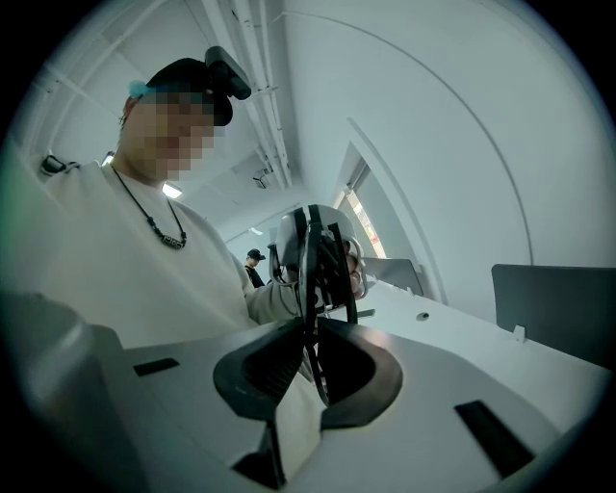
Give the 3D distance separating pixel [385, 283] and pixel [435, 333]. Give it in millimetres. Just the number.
727
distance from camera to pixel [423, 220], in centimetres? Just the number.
57.1
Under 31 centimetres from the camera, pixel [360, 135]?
no
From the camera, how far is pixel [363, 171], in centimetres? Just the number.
112.5
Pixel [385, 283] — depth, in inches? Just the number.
44.5
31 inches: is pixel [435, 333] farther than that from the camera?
no
